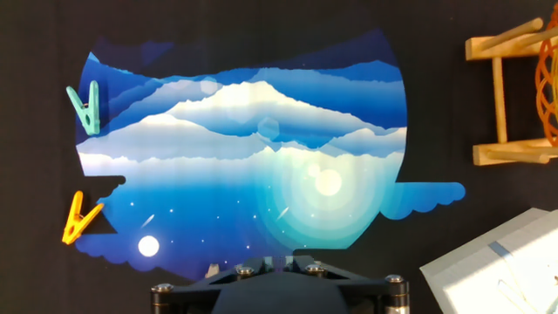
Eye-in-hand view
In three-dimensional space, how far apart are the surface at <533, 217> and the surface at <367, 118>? ~20.8 centimetres
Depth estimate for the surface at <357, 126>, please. ~44.1 centimetres
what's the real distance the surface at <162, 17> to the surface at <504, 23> ~37.7 centimetres
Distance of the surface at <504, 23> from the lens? ~43.8 centimetres
